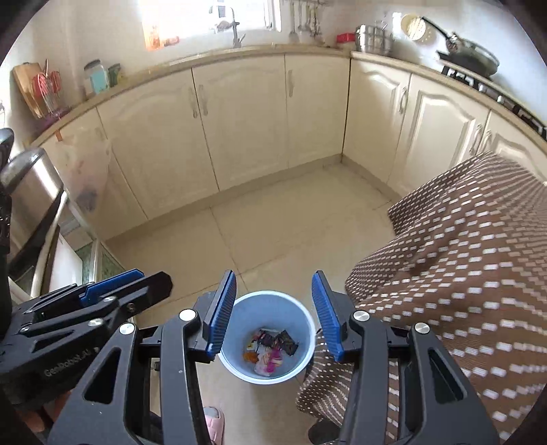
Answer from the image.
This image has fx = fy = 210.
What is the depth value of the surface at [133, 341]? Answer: About 0.056m.
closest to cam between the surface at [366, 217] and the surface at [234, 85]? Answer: The surface at [234, 85].
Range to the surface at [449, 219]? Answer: About 0.132m.
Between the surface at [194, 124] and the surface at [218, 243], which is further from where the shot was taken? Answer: The surface at [218, 243].
